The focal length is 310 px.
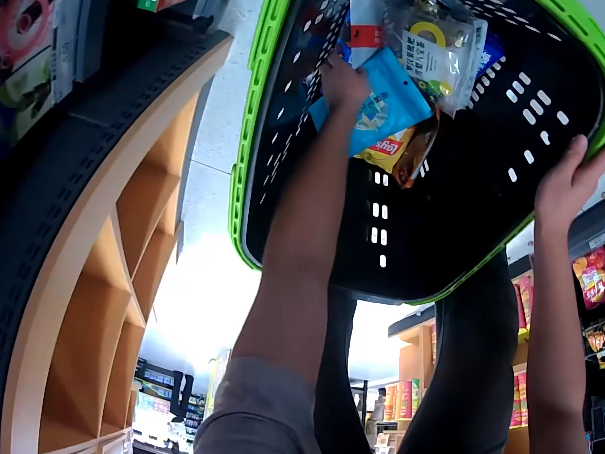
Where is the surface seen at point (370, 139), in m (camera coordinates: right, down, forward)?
(0.129, -0.175, 0.577)

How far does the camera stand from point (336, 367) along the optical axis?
47.9cm

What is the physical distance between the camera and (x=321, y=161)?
0.346 m

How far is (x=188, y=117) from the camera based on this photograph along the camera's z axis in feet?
2.217

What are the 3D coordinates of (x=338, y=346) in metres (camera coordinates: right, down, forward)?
(0.059, 0.204, 0.497)

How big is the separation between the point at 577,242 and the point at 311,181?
978 millimetres

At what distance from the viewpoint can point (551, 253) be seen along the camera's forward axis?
253 mm

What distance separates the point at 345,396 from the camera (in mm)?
469

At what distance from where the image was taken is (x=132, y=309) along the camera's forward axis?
0.729 metres

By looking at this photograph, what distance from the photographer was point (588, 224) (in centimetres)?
70.7

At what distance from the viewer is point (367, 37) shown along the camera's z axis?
46.6 centimetres

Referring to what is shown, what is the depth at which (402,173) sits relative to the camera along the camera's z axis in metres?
0.592

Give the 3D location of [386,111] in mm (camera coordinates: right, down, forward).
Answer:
(147, -218, 525)
